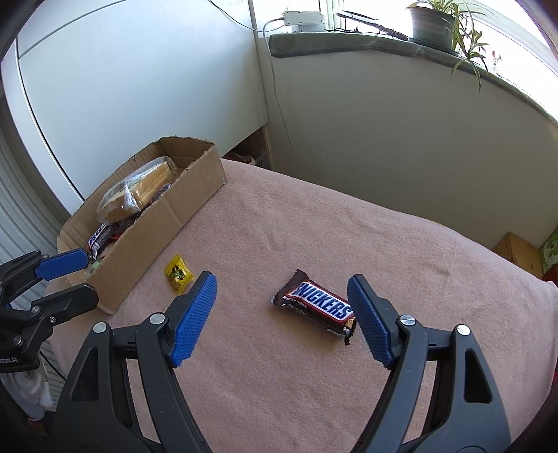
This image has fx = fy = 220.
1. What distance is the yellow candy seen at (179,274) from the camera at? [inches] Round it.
8 inches
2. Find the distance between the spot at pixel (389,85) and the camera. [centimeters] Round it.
41 centimeters
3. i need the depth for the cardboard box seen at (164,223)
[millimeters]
224 millimeters
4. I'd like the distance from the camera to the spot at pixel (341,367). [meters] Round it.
0.14 meters
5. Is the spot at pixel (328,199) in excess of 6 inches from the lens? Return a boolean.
true
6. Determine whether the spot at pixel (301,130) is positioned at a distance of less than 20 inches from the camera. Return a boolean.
false
